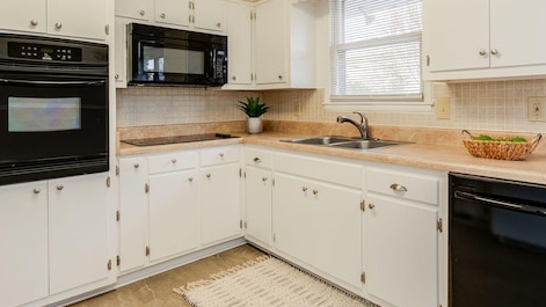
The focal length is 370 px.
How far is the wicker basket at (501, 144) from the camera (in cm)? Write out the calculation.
Edges: (461, 135), (540, 140)
Real span ≈ 36.9 cm
Span in pixels = √((540 - 461)² + (140 - 135)²) = 79 px
Depth = focal length × real span / span in pixels = 370 × 36.9 / 79 = 172.8 cm
